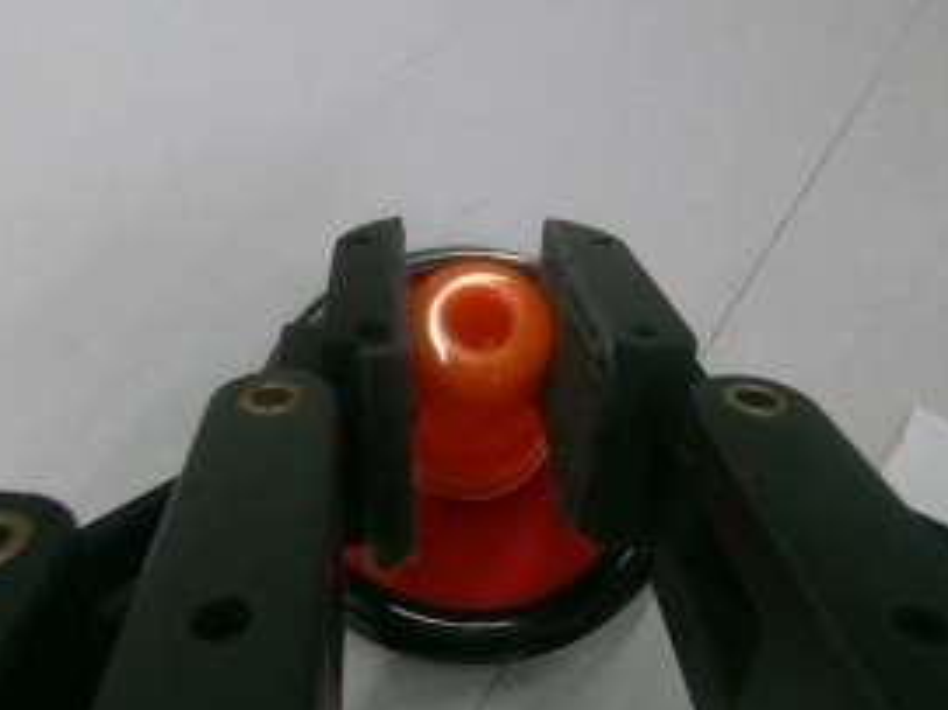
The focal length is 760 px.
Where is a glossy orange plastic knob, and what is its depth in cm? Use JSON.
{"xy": [477, 309], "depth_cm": 10.0}
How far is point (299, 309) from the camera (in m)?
0.14
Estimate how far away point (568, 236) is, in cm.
10.1
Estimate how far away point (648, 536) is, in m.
0.09
